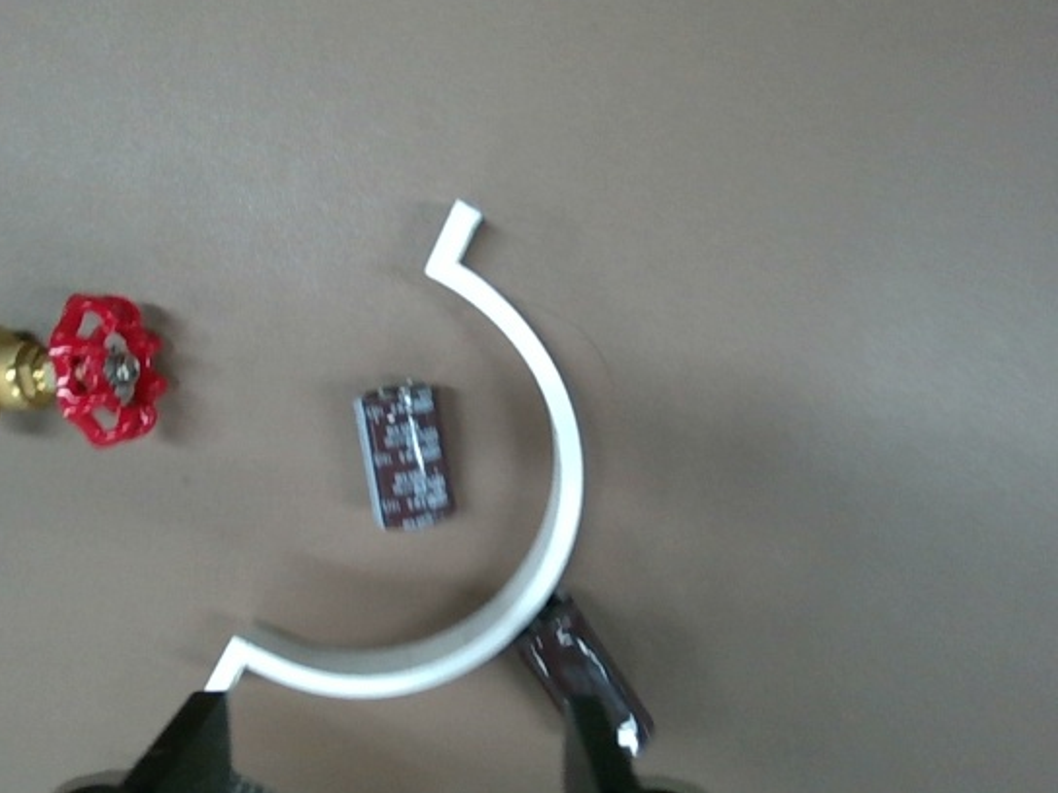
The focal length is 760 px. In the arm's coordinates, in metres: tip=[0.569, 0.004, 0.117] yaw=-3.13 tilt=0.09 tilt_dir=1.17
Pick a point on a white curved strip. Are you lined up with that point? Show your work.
White curved strip: at (428, 661)
Spot straight below the gripper: (427, 570)
Gap right in the image ≈ 0.002 m
Gap up in the image ≈ -0.029 m
Image right, in the arm's axes = (cos(yaw), sin(yaw)) = (cos(-3.13), sin(-3.13)) = (-1.000, -0.012)
Image up, in the arm's axes = (-sin(yaw), cos(yaw)) = (0.012, -1.000)
Move = gap right × image right + gap up × image up = 0.002 × (-1.000, -0.012) + (-0.029) × (0.012, -1.000) = (-0.002, 0.029) m
Target = tip + move = (0.569, 0.004) + (-0.002, 0.029) = (0.567, 0.033) m
Length of the move = √((-0.002)² + 0.029²) = 0.029 m
Lined up (within 0.02 m)? 0.029 ≥ 0.02, so no
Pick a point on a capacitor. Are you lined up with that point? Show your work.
Capacitor: at (399, 416)
Spot straight below the gripper: (427, 570)
Gap right in the image ≈ -0.006 m
Gap up in the image ≈ 0.061 m
Image right, in the arm's axes = (cos(yaw), sin(yaw)) = (cos(-3.13), sin(-3.13)) = (-1.000, -0.012)
Image up, in the arm's axes = (-sin(yaw), cos(yaw)) = (0.012, -1.000)
Move = gap right × image right + gap up × image up = -0.006 × (-1.000, -0.012) + 0.061 × (0.012, -1.000) = (0.007, -0.061) m
Target = tip + move = (0.569, 0.004) + (0.007, -0.061) = (0.576, -0.057) m
Length of the move = √(0.007² + (-0.061)²) = 0.061 m
Lined up (within 0.02 m)? 0.061 ≥ 0.02, so no
